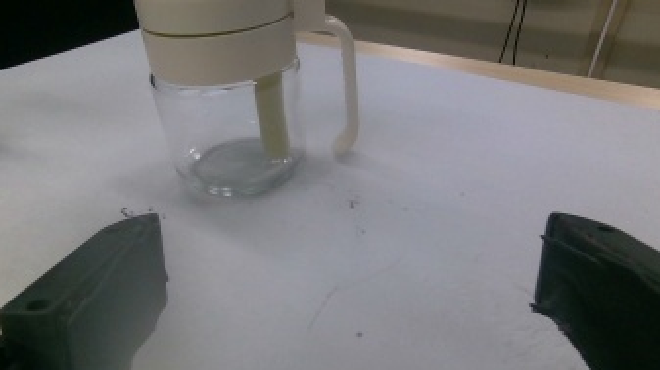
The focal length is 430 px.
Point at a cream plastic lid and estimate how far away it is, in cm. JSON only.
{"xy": [192, 2], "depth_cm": 18.7}
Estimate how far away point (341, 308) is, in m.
0.183
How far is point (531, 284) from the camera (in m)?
0.187
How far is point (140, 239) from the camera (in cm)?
6.9
